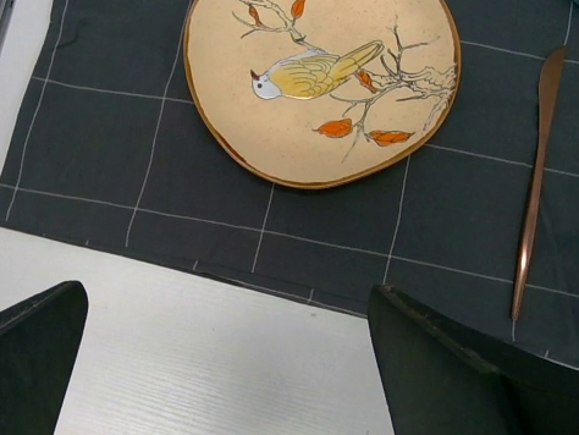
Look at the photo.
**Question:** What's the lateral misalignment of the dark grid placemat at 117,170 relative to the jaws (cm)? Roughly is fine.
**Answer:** left by 9 centimeters

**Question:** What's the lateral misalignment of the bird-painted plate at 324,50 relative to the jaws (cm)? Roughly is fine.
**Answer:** right by 6 centimeters

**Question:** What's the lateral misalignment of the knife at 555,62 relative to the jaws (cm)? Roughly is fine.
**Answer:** right by 24 centimeters

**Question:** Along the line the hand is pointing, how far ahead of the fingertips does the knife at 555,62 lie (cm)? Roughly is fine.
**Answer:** 25 centimeters

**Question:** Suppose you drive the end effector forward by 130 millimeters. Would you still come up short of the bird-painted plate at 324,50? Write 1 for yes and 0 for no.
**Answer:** 1

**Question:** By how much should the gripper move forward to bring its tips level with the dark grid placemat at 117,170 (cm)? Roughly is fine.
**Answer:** 19 centimeters

